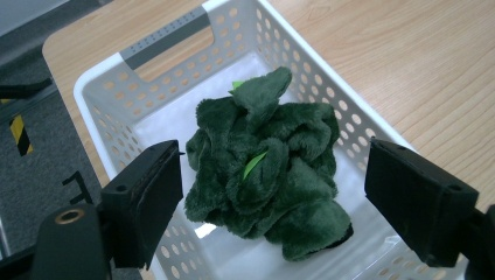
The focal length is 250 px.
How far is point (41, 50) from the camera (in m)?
1.079
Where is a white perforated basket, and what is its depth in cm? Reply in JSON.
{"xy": [105, 75], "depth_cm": 20.2}
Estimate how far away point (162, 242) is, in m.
0.167
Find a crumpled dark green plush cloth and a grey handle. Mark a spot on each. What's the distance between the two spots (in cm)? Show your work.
Crumpled dark green plush cloth: at (265, 167), depth: about 15.4 cm
Grey handle: at (166, 37), depth: about 20.9 cm
Offset in the image plane: about 12.8 cm
Depth offset = 20.9 - 15.4 = 5.5 cm
Total distance = sqrt(offset in the image plane^2 + depth offset^2) = sqrt(12.8^2 + 5.5^2) = 13.9 cm
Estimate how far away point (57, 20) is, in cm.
109.5
